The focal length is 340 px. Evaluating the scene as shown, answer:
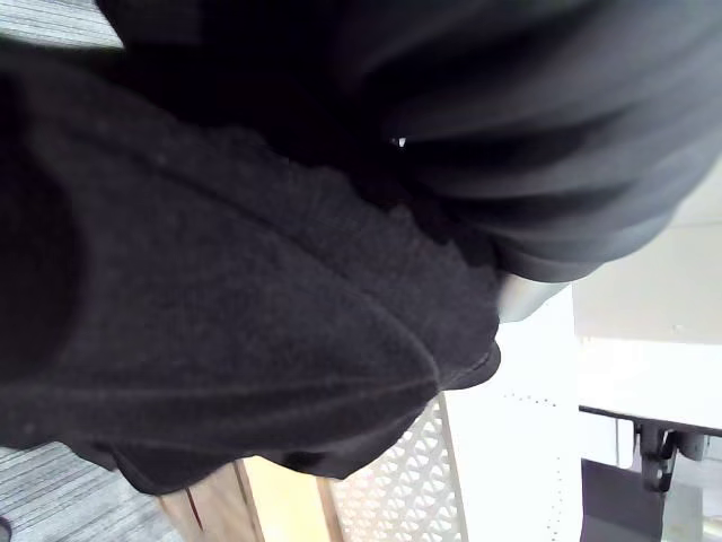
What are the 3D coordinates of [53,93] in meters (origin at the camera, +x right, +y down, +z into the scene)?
(-0.046, -0.027, 0.049)

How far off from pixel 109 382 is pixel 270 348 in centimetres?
2.6

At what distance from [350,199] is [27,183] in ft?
0.161

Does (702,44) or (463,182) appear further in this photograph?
(463,182)

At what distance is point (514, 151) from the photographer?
0.057 metres

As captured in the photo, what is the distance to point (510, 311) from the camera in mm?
93

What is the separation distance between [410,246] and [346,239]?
1.4 cm

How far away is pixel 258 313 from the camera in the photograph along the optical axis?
0.064m

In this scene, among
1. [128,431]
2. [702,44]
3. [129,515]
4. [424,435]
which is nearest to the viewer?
[702,44]

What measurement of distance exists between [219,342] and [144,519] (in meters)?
0.685

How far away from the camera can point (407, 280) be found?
0.075 m

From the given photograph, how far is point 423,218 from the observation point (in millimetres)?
74

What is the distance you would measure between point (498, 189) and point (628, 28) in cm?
2.8

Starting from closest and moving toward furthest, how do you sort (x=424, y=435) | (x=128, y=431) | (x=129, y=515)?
1. (x=128, y=431)
2. (x=424, y=435)
3. (x=129, y=515)

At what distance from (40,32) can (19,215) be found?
667mm

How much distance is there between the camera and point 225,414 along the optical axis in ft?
0.216

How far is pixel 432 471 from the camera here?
0.230m

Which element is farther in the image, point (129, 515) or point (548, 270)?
point (129, 515)

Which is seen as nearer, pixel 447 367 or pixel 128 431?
pixel 128 431

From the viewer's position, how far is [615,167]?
0.177 ft

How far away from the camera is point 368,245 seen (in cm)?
7.0

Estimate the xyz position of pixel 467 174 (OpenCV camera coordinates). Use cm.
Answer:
(1.9, -2.0, 6.5)

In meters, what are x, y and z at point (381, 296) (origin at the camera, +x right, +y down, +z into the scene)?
(0.003, 0.003, 0.073)
